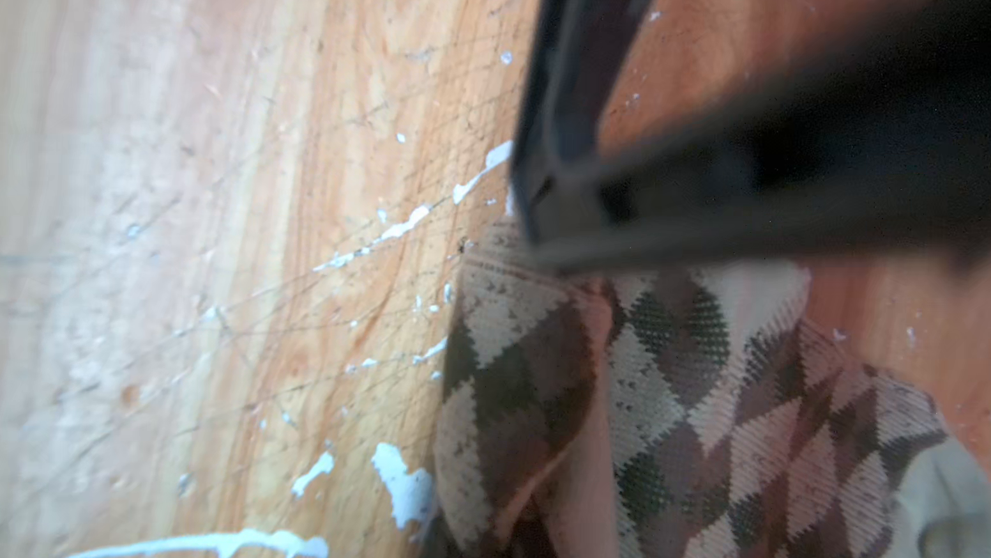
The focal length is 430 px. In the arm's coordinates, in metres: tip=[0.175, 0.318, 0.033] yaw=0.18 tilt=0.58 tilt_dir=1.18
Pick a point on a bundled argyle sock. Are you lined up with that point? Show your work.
Bundled argyle sock: pixel (781, 475)
Going straight down, the gripper lands at: (455, 468)
Offset right in the picture: about 0.110 m
Offset up in the picture: about -0.016 m
Picture right, in the arm's axes = (cos(yaw), sin(yaw)) = (cos(0.18), sin(0.18)) = (0.984, 0.179)
Picture up, in the arm's axes = (-sin(yaw), cos(yaw)) = (-0.179, 0.984)
Move = offset right * picture right + offset up * picture up = 0.110 * (0.984, 0.179) + (-0.016) * (-0.179, 0.984) = (0.111, 0.004) m
Goal = tip + move = (0.175, 0.318) + (0.111, 0.004) = (0.286, 0.322) m
Distance to move = sqrt(0.111^2 + 0.004^2) = 0.111 m
Lined up (within 0.02 m)? 0.111 >= 0.02, so no
